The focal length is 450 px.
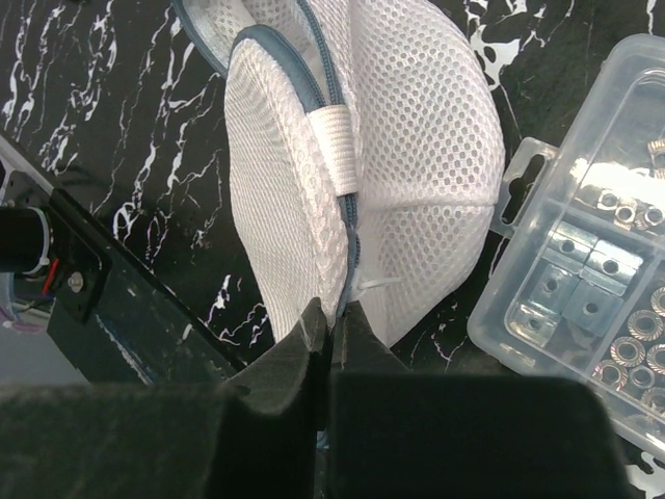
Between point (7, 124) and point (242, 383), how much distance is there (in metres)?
0.585

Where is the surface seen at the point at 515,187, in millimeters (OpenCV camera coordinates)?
(78, -26, 187)

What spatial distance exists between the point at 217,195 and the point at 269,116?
21.0 centimetres

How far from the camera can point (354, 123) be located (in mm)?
122

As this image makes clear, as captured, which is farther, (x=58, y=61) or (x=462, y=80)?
(x=58, y=61)

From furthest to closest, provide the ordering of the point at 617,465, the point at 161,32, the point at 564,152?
the point at 161,32 → the point at 564,152 → the point at 617,465

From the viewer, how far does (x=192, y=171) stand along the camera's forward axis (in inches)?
13.78

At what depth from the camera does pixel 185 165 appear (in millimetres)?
354

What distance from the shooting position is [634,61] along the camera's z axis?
0.156 metres

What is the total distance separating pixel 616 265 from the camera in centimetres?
18.1

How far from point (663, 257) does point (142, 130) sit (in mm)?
375

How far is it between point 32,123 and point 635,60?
543mm

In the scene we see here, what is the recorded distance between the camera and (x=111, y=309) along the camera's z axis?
405 mm

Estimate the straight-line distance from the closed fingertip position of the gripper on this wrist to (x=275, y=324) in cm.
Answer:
5.1

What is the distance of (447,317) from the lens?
0.778 feet

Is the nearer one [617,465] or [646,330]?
[617,465]

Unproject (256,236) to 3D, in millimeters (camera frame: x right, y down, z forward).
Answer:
(-30, -5, 181)

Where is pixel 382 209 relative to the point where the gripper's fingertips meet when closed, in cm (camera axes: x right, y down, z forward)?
(1.9, -3.5, 2.5)

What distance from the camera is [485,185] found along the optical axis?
0.556ft

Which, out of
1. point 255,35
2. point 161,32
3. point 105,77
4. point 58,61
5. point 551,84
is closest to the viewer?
point 255,35

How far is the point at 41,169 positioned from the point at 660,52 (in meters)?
0.528

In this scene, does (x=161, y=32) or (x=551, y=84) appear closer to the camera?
(x=551, y=84)

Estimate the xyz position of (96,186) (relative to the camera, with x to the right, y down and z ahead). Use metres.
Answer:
(-0.214, -0.057, 0.420)

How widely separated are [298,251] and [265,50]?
0.063 metres

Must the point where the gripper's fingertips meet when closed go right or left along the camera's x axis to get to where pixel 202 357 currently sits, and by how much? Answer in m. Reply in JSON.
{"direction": "left", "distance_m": 0.098}

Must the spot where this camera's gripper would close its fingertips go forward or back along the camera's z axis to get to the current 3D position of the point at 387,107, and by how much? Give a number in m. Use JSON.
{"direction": "forward", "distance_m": 0.021}

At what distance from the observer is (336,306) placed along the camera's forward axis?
121 millimetres
